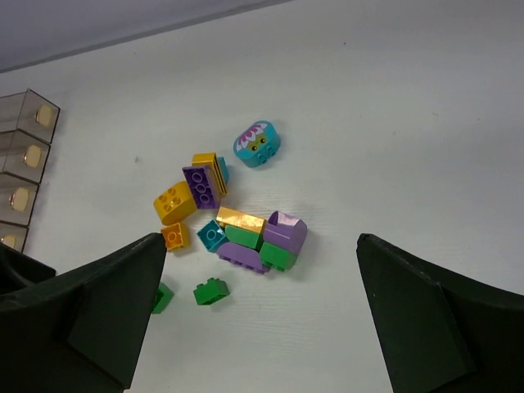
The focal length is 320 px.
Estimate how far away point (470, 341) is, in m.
0.068
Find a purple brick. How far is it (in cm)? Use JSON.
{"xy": [241, 255], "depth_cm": 38.6}
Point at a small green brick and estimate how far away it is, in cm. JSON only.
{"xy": [275, 257], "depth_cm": 35.7}
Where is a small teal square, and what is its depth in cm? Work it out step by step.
Pixel: (211, 235)
Edges: (203, 243), (222, 229)
Span in pixels = √((222 - 203)² + (243 - 229)²) = 24 px
True span ≈ 3.2 cm
Distance = focal length × true span / span in pixels = 320 × 3.2 / 24 = 42.7 cm
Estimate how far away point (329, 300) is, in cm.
36.8
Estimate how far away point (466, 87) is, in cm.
39.3
